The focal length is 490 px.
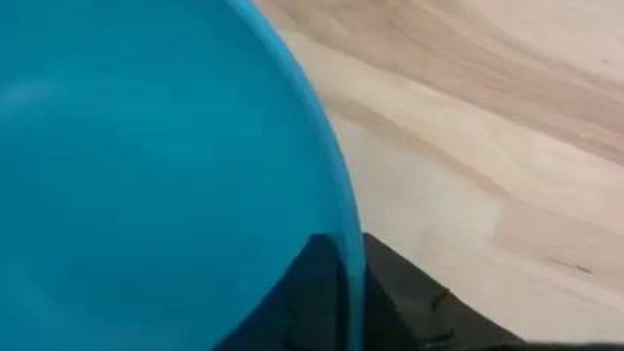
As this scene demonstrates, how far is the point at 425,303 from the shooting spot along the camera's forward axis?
73 millimetres

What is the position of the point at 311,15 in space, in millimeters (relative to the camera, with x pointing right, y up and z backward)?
(0, 53, -161)

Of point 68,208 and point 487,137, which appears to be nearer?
point 68,208

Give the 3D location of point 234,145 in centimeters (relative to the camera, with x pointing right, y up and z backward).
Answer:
(-2.0, 0.8, -12.4)

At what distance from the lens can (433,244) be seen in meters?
0.177

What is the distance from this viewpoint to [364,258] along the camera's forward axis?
0.090 m

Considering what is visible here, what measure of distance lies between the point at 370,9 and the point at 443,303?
116 millimetres

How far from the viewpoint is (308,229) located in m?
0.119

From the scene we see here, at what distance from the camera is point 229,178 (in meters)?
0.127

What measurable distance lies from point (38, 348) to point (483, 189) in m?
0.153

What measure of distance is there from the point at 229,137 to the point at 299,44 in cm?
5.4

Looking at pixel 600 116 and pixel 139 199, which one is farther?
pixel 600 116

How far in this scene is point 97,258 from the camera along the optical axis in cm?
13.8

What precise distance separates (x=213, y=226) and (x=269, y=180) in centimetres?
2.2

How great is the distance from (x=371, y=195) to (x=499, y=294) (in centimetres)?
6.1

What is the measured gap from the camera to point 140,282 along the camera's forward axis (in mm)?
138

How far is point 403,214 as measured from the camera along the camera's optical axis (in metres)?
0.174

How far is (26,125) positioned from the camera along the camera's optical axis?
0.438ft

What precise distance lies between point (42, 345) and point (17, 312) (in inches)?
0.49

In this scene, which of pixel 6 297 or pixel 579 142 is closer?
pixel 6 297

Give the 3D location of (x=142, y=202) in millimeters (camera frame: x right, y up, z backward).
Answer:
(-47, -8, -134)
